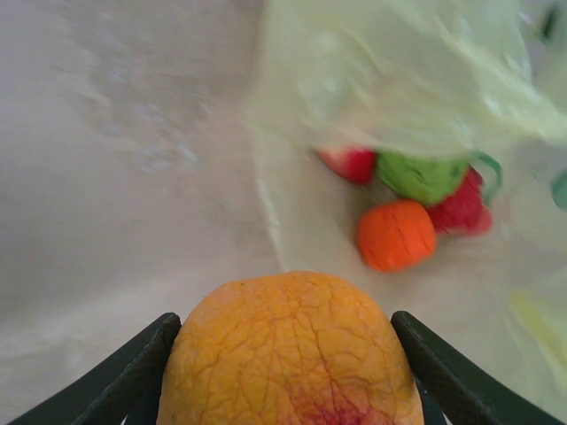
(1) Estimate the extra distance from the camera to the spot at pixel (x=411, y=297) compared with the fruits located at (x=396, y=234).
Solution: 2.2 inches
(2) Checking: how far is the spot at pixel (x=482, y=326) from the fruits located at (x=396, y=234)?
Solution: 7.2 inches
(3) Give the depth of the yellow-orange fruit located at (x=288, y=355) relative to the camera.
Solution: 2.9 inches
(4) distance from the yellow-orange fruit located at (x=288, y=355) to the spot at pixel (x=57, y=305)?
Solution: 6.4 inches
(5) Check whether the spot at pixel (x=184, y=282) lies at a greater depth than the spot at pixel (x=353, y=367). Yes or no?
Solution: yes
(6) Determine whether the spot at pixel (x=57, y=305) is located at a distance greater than 3 inches from the camera. Yes or no?
Solution: yes
(7) does the spot at pixel (x=529, y=208) exceed 30 inches in distance from the camera
Yes or no?
Solution: no
